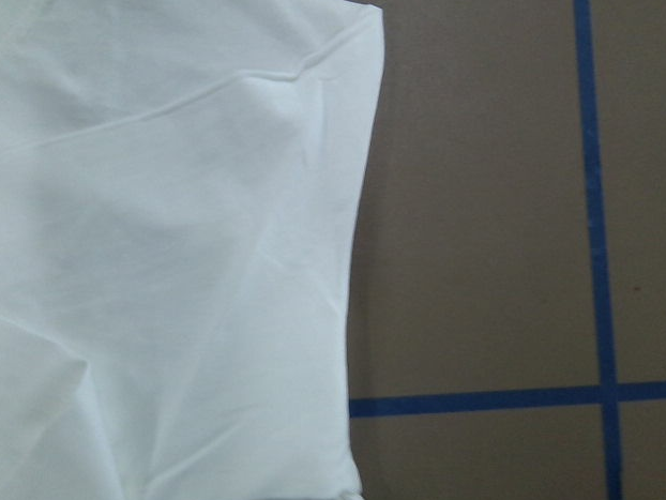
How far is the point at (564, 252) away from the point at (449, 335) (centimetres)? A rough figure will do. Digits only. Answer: 8
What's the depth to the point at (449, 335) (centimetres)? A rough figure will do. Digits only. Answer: 27
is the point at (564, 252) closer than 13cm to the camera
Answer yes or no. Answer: No
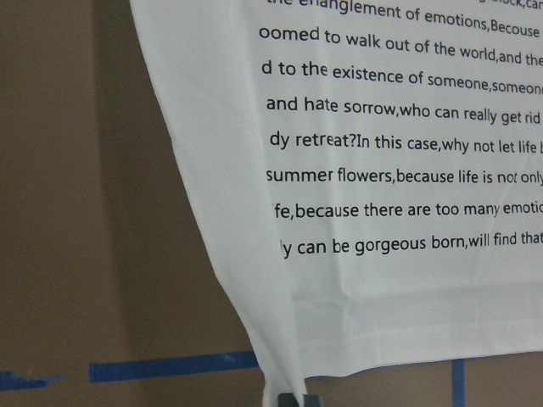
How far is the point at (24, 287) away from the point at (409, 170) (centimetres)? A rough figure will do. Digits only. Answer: 24
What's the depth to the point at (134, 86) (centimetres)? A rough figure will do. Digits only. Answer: 23
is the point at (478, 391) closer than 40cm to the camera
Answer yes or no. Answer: Yes
